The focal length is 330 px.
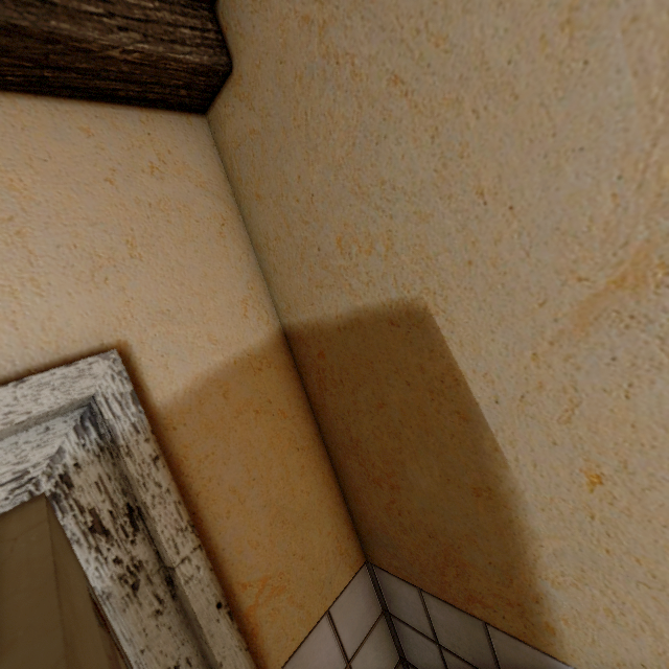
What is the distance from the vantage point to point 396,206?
0.57 metres

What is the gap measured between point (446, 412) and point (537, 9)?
1.90 feet

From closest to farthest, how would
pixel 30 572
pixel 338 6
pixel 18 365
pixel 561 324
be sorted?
pixel 30 572 < pixel 561 324 < pixel 338 6 < pixel 18 365

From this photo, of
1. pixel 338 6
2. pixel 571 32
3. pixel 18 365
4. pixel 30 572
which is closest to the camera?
pixel 30 572

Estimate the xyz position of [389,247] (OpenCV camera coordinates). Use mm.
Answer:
(99, -158, 606)

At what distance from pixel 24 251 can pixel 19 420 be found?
293mm

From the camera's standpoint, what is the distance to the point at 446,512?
0.73 m

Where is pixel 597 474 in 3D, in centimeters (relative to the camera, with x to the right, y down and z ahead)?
(39, 21, 49)

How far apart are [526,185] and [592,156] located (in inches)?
2.8

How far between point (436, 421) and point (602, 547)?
1.00 feet

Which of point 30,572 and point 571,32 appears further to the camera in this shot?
point 571,32

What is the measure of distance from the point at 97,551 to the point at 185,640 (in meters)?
0.27

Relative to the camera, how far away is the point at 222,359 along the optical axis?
802 millimetres

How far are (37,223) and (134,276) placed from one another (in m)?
0.17

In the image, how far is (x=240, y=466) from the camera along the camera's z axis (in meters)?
0.80

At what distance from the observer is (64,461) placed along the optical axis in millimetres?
585

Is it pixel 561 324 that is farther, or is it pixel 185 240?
pixel 185 240

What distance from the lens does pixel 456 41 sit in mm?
436

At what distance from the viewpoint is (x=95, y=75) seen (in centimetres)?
62

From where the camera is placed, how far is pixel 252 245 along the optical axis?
89 cm

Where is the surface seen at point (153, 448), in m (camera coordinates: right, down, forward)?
(-0.34, 0.22, 0.63)

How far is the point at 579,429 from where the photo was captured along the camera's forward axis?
1.61ft
